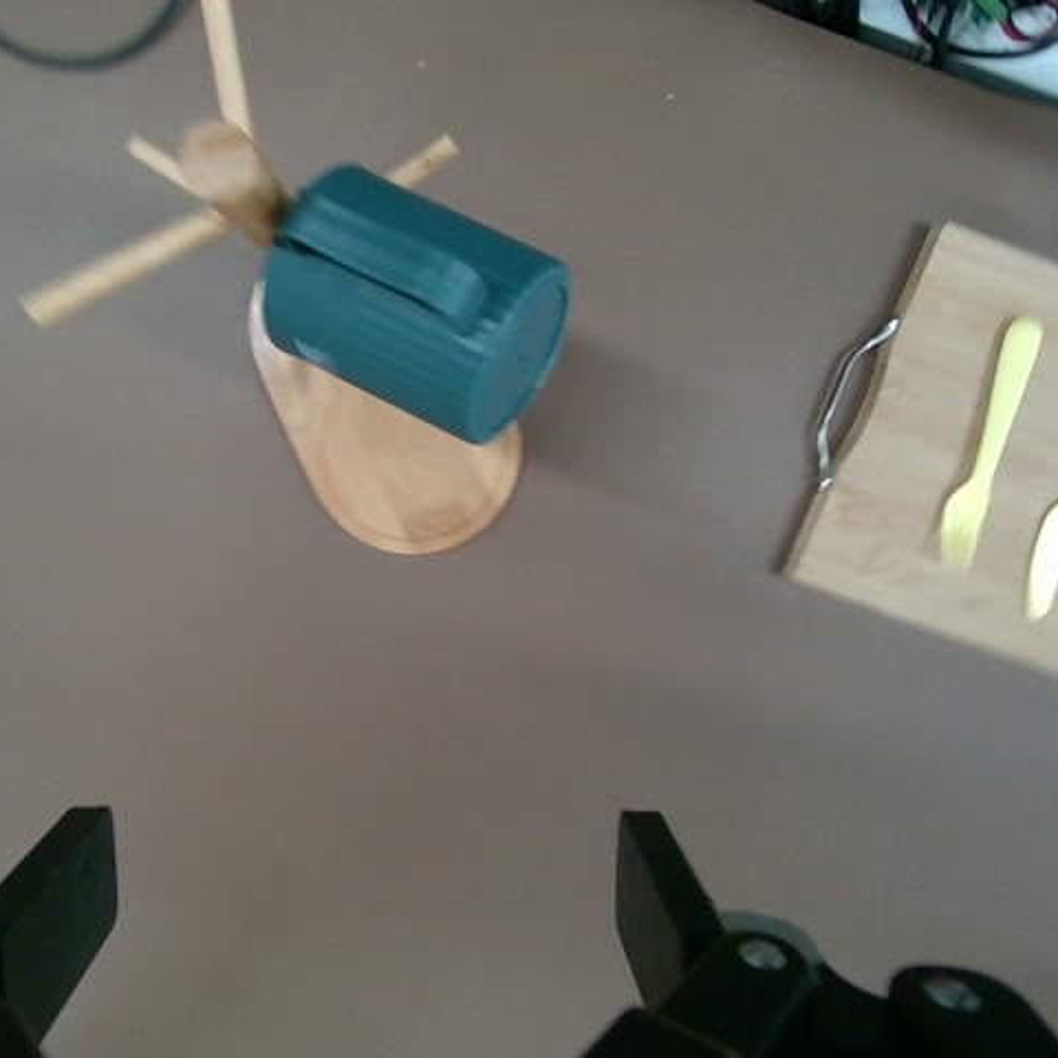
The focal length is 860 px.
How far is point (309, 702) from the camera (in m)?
0.589
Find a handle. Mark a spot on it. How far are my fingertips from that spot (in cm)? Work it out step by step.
Where the fingertips would meet: pixel (365, 861), depth: about 16.4 cm
Handle: pixel (1026, 331), depth: about 52.4 cm
Forward = object depth - fingertip depth = 52.4 - 16.4 = 36.0 cm
Right of the fingertips: about 38.6 cm
Down from the fingertips: about -19.0 cm
Total distance = sqrt(forward^2 + right^2 + down^2) = sqrt(36.0^2 + 38.6^2 + (-19.0)^2) = 56.1 cm
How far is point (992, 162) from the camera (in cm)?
53.0
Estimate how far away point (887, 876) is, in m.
0.605
